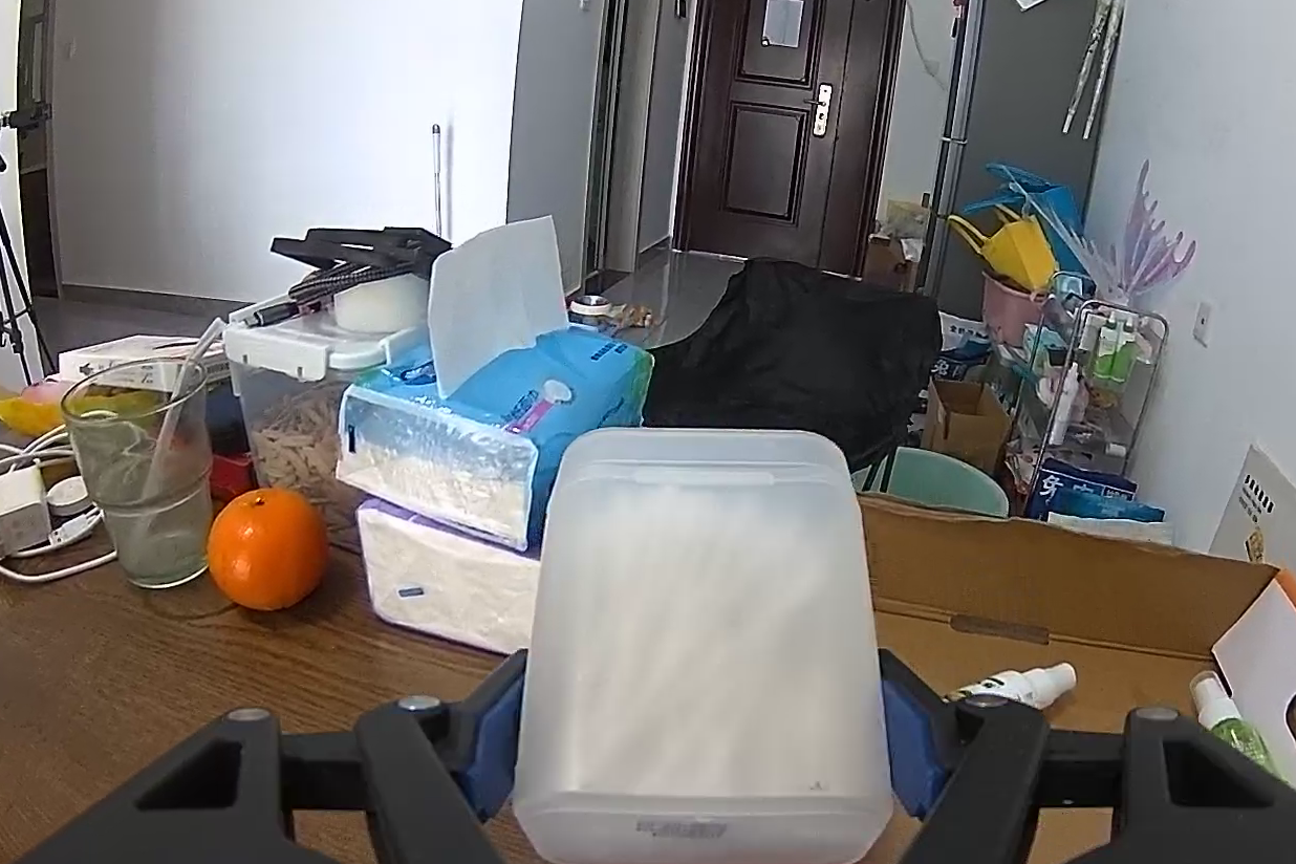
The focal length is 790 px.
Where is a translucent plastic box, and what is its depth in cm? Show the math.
Pixel: (700, 690)
Opposite edges: (531, 648), (876, 654)
Size in pixels = sqrt((876 - 531)^2 + (654 - 648)^2) = 345 px
True size: about 5.6 cm
Depth = focal length * true size / size in pixels = 790 * 5.6 / 345 = 12.8 cm
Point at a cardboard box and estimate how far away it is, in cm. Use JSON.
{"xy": [969, 425], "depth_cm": 207.6}
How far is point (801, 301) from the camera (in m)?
1.633
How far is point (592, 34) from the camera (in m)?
2.868
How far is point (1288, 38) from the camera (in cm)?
107.9
